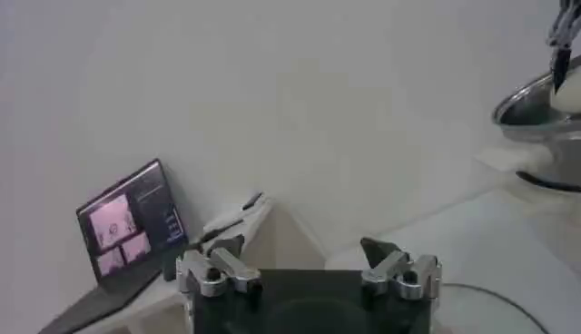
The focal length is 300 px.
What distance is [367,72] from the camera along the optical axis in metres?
0.672

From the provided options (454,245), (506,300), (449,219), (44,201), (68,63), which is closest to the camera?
(506,300)

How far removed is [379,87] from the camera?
67.3cm

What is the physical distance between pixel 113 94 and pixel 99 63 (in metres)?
0.098

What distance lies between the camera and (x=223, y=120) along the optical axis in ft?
2.635

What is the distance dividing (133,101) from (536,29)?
3.190 ft

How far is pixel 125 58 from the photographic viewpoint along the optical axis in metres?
0.843

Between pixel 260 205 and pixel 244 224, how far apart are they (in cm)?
8.6

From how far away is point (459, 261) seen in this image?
514mm

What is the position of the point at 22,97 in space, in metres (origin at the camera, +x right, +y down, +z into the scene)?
(-0.878, -0.240, 0.972)

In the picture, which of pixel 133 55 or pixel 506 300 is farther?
pixel 133 55

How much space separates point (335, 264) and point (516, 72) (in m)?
0.572

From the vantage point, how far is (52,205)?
1.056m

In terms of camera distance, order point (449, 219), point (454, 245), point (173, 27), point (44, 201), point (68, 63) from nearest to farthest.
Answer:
1. point (454, 245)
2. point (449, 219)
3. point (173, 27)
4. point (68, 63)
5. point (44, 201)

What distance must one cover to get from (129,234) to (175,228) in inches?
7.09

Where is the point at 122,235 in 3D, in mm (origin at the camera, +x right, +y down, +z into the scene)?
(-526, 200, 926)

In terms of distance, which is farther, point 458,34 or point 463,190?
point 463,190

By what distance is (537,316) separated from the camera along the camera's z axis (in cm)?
36.0

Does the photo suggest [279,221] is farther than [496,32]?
Yes

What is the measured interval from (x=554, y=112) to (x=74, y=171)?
4.043 ft

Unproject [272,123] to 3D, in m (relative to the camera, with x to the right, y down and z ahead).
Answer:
(-0.047, -0.120, 0.766)

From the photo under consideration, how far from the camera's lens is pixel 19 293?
4.062 ft

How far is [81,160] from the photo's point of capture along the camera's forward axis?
0.973 m
